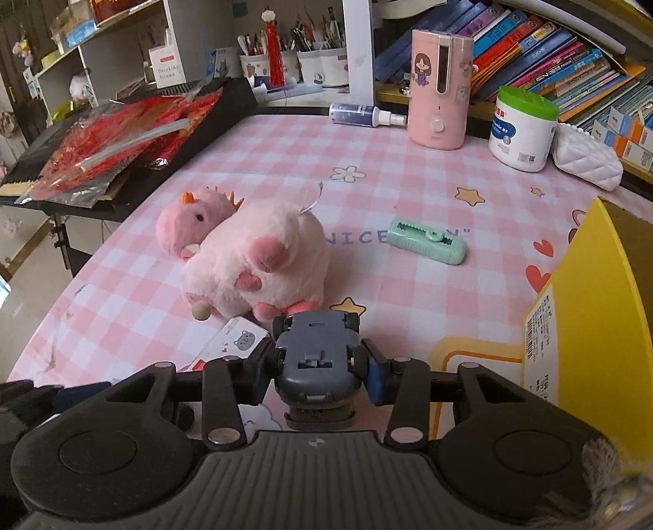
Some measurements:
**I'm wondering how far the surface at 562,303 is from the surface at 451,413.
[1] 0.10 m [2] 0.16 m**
[1] 0.10 m

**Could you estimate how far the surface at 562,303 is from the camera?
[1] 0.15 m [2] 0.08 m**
[1] 0.15 m

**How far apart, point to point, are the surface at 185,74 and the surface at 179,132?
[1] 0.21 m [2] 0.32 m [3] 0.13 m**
[2] 0.32 m

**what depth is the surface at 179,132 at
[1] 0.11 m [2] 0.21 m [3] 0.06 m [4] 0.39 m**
[4] 0.39 m

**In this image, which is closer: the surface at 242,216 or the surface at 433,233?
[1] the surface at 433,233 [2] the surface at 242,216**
[2] the surface at 242,216

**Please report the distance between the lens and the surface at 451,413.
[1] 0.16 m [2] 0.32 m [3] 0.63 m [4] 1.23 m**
[1] 0.16 m

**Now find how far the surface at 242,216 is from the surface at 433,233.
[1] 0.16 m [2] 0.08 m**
[1] 0.16 m

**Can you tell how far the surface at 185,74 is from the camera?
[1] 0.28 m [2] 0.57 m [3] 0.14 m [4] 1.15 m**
[2] 0.57 m

